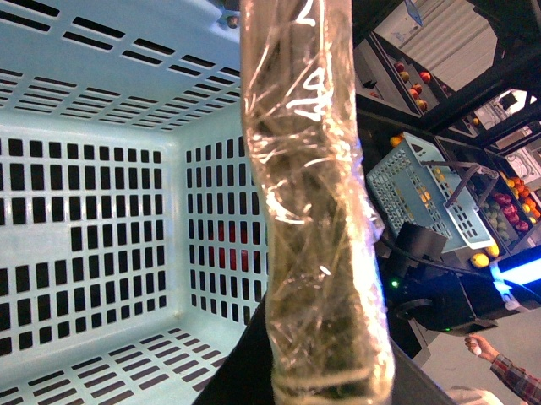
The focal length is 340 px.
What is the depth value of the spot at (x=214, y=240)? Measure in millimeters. 327 millimeters.
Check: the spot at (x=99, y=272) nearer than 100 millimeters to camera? No.
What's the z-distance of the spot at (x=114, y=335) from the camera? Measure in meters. 0.308 meters.
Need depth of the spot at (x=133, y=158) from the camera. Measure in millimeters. 327 millimeters.
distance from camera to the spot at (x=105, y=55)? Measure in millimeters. 176 millimeters.
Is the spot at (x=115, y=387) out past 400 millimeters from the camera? No.
